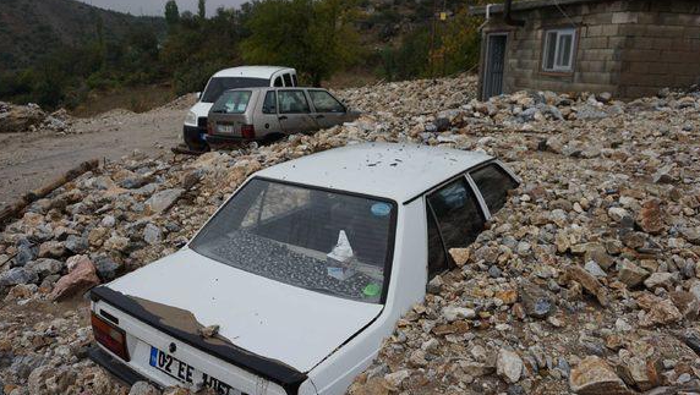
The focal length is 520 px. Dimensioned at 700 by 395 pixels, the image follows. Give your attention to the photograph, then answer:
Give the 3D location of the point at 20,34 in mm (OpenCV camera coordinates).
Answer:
(-41862, -20667, 65858)

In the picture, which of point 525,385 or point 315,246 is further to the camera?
point 315,246

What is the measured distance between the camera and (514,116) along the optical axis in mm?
10109

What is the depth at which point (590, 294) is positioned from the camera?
3258mm

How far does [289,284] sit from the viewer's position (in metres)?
2.74

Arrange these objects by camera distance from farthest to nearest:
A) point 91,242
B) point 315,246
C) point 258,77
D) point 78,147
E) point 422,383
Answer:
point 78,147, point 258,77, point 91,242, point 315,246, point 422,383

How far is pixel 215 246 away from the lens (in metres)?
3.21

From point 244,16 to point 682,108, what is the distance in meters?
46.4

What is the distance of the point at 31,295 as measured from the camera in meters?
4.56

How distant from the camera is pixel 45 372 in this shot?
9.99ft

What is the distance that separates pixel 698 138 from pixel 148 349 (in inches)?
298

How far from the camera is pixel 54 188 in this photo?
7.79 metres

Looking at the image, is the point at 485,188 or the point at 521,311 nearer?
the point at 521,311

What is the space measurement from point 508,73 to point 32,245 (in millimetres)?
10967

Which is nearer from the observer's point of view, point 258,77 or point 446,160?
point 446,160

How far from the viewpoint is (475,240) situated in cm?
345

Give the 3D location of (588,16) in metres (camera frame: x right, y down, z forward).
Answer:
(4.84, -3.68, 10.63)

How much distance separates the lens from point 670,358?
2.77 metres

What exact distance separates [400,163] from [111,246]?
3273 mm

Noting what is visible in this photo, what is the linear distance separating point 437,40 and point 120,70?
108 ft

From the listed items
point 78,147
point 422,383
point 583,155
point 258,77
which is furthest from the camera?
point 78,147

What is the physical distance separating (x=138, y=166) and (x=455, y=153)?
22.2 feet

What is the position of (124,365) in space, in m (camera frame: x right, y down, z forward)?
(-1.17, 0.87, 2.69)
